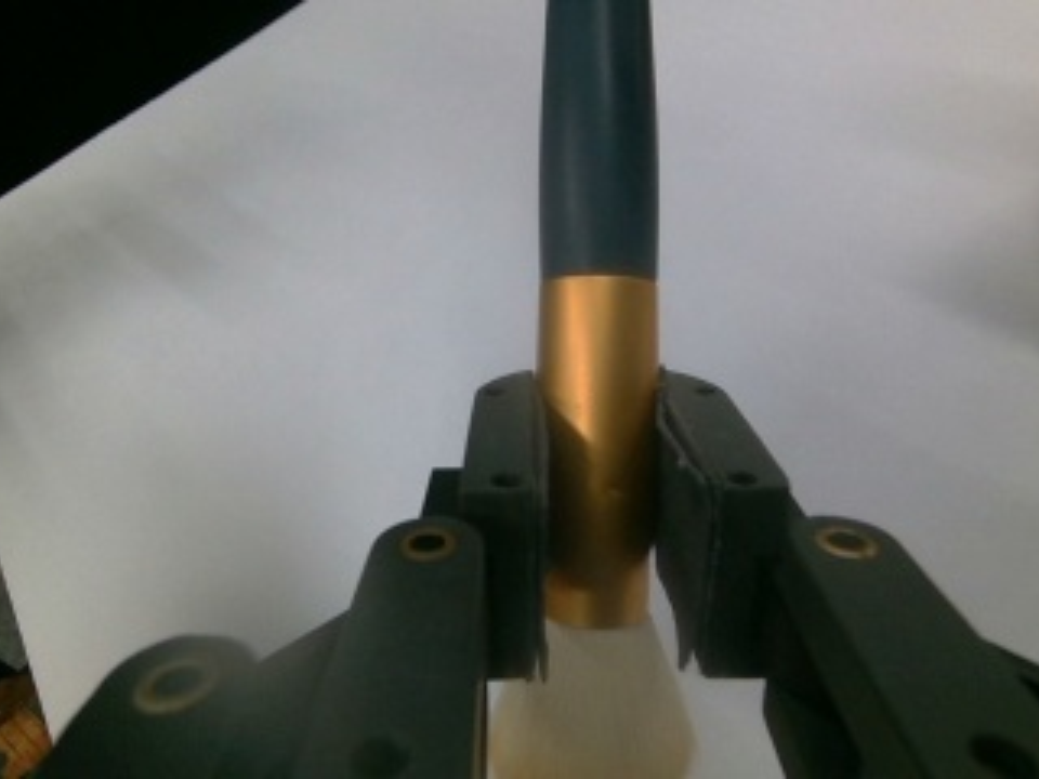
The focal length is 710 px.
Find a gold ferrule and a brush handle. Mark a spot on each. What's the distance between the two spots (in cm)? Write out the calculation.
Gold ferrule: at (595, 339), depth ≈ 8.1 cm
Brush handle: at (595, 69), depth ≈ 8.1 cm
Offset in the image plane ≈ 3.1 cm
Depth offset = 8.1 - 8.1 = 0.0 cm
Straight-line distance = √(offset in the image plane² + depth offset²) = √(3.1² + 0.0²) = 3.1 cm
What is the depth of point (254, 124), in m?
0.383
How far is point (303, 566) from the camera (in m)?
0.211
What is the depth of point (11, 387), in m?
0.306
